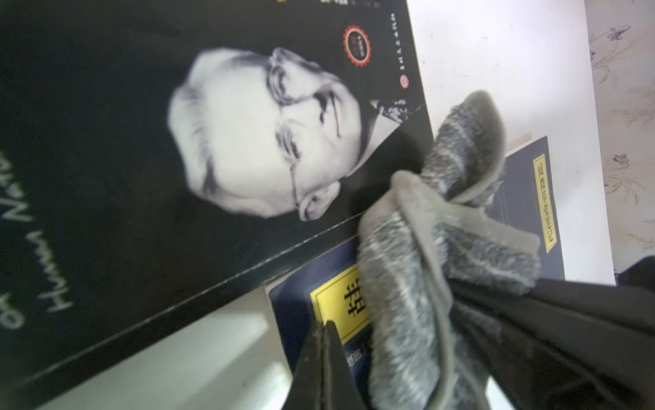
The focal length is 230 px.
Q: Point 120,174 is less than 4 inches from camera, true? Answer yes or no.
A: Yes.
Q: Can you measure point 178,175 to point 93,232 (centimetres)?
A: 2.4 centimetres.
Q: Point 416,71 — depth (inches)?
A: 5.0 inches.
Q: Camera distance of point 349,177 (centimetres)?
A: 10.3 centimetres.
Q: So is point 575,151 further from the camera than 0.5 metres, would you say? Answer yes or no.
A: No.
